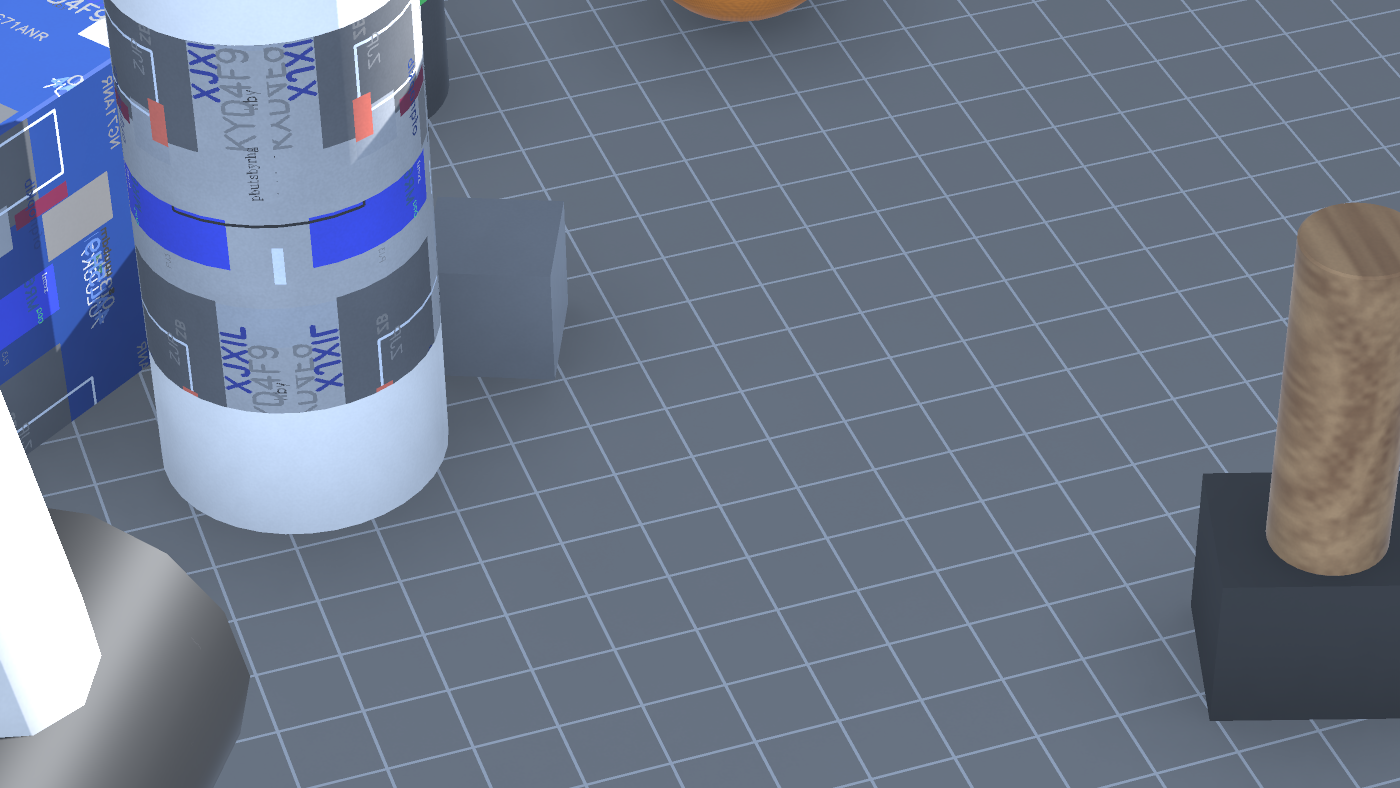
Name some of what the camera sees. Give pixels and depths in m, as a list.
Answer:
- cylinder (1339, 394): 0.865 m

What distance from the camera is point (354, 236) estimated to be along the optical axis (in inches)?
36.61

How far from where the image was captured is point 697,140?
1118 millimetres

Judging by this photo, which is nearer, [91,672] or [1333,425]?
[91,672]

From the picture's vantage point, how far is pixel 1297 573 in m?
0.90

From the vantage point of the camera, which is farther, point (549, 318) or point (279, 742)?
point (549, 318)

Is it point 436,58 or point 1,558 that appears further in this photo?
point 436,58

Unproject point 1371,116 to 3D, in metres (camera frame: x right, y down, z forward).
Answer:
(0.198, -0.082, 1.124)

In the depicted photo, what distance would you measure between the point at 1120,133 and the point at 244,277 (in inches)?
12.02

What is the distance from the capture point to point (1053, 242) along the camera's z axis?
3.533 feet

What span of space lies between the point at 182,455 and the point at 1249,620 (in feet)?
0.91

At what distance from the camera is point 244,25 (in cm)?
88.4

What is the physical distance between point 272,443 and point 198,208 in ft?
0.24

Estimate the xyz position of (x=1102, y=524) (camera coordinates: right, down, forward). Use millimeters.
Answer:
(104, 34, 980)

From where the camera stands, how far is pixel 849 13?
1.17 m

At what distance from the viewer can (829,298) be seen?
105.7cm

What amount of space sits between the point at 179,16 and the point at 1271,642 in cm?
29.7

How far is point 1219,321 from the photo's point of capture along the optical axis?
3.436ft
